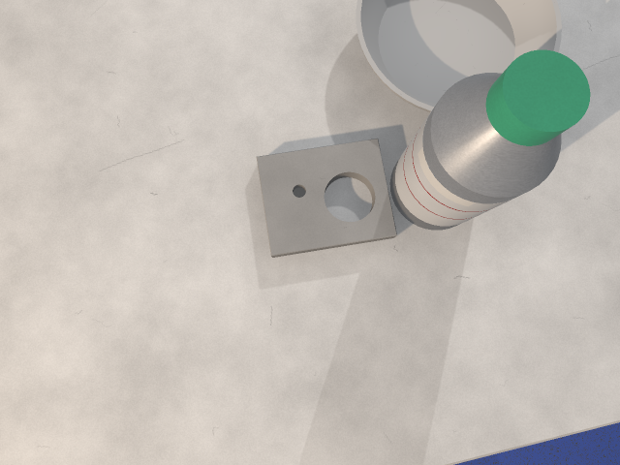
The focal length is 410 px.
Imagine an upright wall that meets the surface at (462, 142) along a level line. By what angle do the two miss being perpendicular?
58 deg
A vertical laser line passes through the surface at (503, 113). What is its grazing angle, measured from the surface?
0 deg
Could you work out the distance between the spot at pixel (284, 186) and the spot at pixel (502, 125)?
5 inches
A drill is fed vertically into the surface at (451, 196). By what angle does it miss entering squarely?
90 deg
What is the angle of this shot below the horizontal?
81 deg
